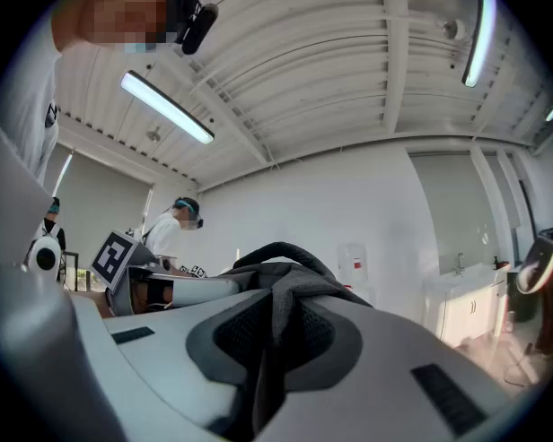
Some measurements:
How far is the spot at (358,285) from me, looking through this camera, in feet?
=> approx. 3.8 ft
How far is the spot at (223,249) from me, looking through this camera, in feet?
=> approx. 7.6 ft
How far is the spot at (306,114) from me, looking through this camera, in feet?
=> approx. 4.8 ft
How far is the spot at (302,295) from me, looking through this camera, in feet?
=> approx. 0.3 ft
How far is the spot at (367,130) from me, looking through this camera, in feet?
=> approx. 5.0 ft
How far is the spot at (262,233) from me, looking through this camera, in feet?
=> approx. 6.7 ft
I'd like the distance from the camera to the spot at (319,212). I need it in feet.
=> approx. 5.7 ft
